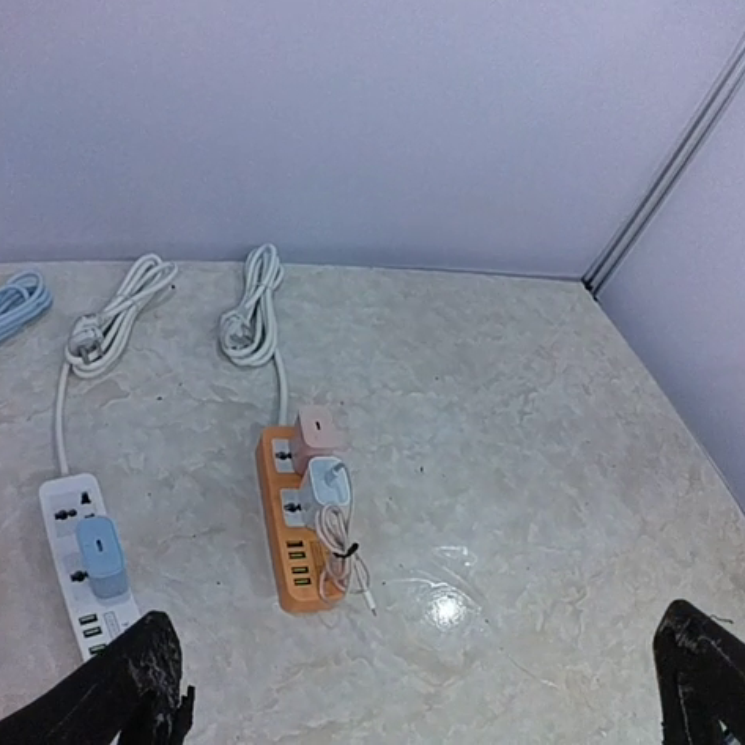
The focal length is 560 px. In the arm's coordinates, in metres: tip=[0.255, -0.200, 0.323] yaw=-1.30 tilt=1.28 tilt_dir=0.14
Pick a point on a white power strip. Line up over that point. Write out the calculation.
White power strip: at (70, 500)
Where the gripper would land: below the image
Error right in the image: about -0.154 m
Error up in the image: about 0.154 m
Image right, in the arm's axes = (cos(yaw), sin(yaw)) = (cos(-1.30), sin(-1.30)) = (0.267, -0.964)
Image up, in the arm's axes = (-sin(yaw), cos(yaw)) = (0.964, 0.267)
Move = error right * image right + error up * image up = -0.154 * (0.267, -0.964) + 0.154 * (0.964, 0.267) = (0.107, 0.190) m
New position = tip + move = (0.255, -0.200) + (0.107, 0.190) = (0.362, -0.010) m
Distance to move = sqrt(0.107^2 + 0.190^2) = 0.218 m
Already lined up (within 0.02 m)? 0.218 >= 0.02, so no
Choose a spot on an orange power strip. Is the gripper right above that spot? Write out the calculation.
Orange power strip: at (298, 552)
Where the gripper would land: below the image
Error right in the image: about 0.024 m
Error up in the image: about 0.158 m
Image right, in the arm's axes = (cos(yaw), sin(yaw)) = (cos(-1.30), sin(-1.30)) = (0.267, -0.964)
Image up, in the arm's axes = (-sin(yaw), cos(yaw)) = (0.964, 0.267)
Move = error right * image right + error up * image up = 0.024 * (0.267, -0.964) + 0.158 * (0.964, 0.267) = (0.159, 0.019) m
New position = tip + move = (0.255, -0.200) + (0.159, 0.019) = (0.414, -0.181) m
Distance to move = sqrt(0.159^2 + 0.019^2) = 0.160 m
Lined up (within 0.02 m)? 0.160 >= 0.02, so no
